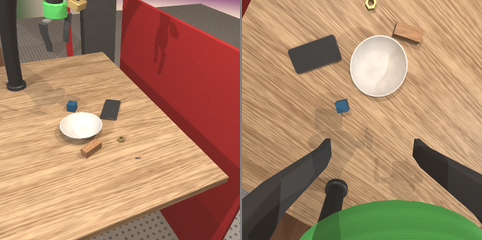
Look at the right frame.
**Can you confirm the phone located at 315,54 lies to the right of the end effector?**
no

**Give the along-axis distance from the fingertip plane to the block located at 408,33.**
28.2 cm more.

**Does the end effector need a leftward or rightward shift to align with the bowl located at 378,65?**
Hmm, right.

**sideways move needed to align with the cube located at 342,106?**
7.4 cm left, more or less.

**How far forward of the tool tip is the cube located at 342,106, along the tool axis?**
28.2 cm ahead.

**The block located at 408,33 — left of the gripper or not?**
no

